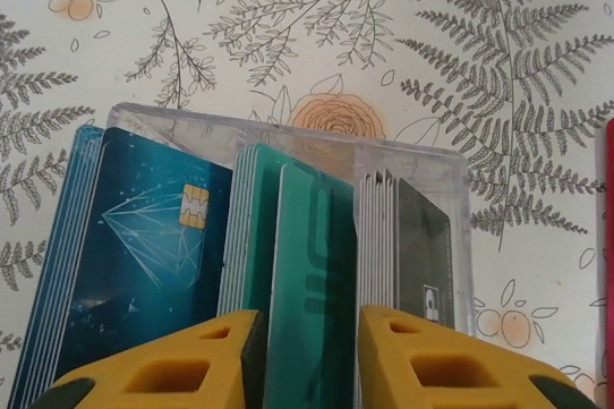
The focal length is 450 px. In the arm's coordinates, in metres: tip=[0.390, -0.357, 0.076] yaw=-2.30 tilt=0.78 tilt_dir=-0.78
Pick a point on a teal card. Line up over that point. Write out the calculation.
Teal card: at (314, 267)
Spot straight below the gripper: (307, 329)
Gap right in the image ≈ 0.002 m
Gap up in the image ≈ 0.015 m
Image right, in the arm's axes = (cos(yaw), sin(yaw)) = (cos(-2.30), sin(-2.30)) = (-0.666, -0.746)
Image up, in the arm's axes = (-sin(yaw), cos(yaw)) = (0.746, -0.666)
Move = gap right × image right + gap up × image up = 0.002 × (-0.666, -0.746) + 0.015 × (0.746, -0.666) = (0.010, -0.011) m
Goal = tip + move = (0.390, -0.357) + (0.010, -0.011) = (0.400, -0.368) m
Length of the move = √(0.010² + (-0.011)²) = 0.015 m
Lined up before the move (within 0.02 m)? 0.015 < 0.02, so yes
